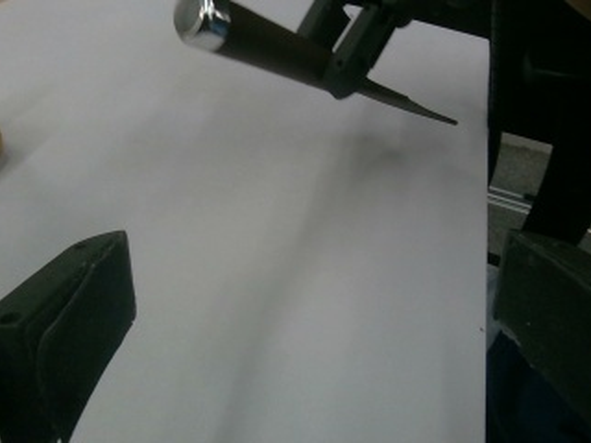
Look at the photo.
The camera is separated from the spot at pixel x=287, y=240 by 24.5 cm.
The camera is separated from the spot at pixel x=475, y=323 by 22.6 cm.
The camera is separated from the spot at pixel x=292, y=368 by 19.3 cm.
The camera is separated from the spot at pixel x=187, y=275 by 21.8 cm.
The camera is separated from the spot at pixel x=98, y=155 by 26.8 cm.
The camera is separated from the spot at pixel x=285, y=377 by 19.0 cm.
